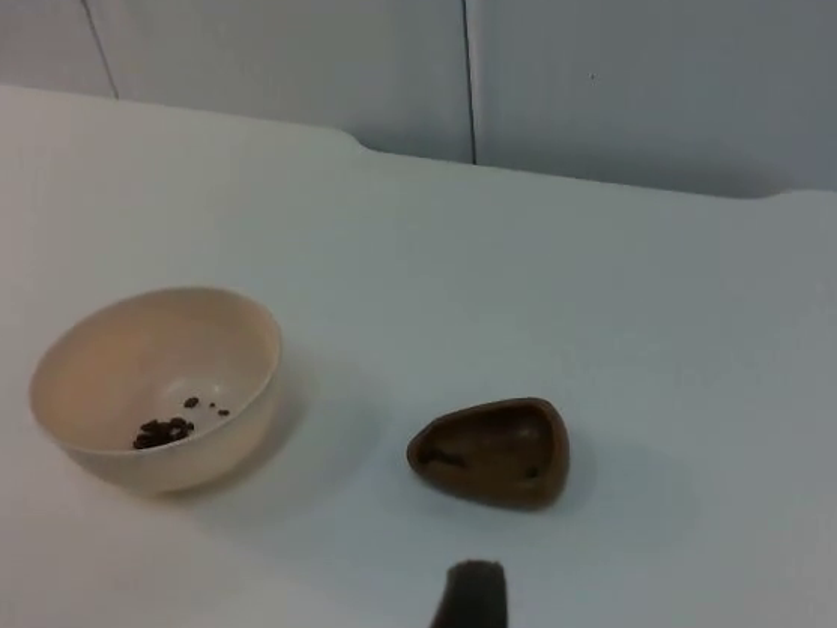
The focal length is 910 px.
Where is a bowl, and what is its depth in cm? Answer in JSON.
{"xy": [163, 350], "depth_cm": 60.1}
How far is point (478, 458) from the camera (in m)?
0.544
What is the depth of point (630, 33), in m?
0.718
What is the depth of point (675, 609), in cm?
46.6
